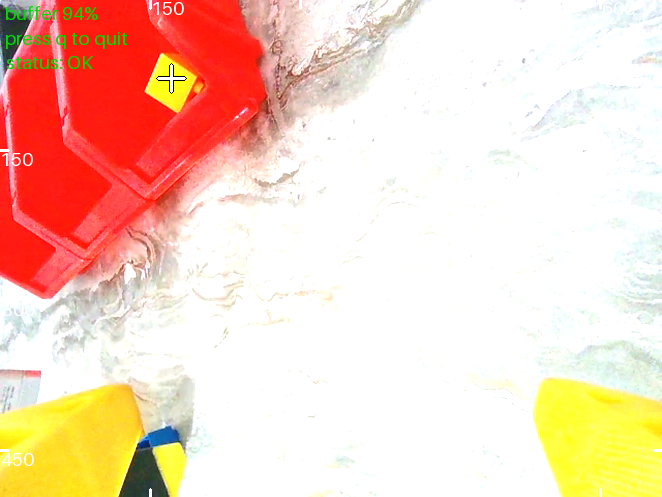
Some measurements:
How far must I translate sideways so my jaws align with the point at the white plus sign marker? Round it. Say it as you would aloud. Twelve centimetres left
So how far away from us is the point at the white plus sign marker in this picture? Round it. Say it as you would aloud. Twenty-nine centimetres
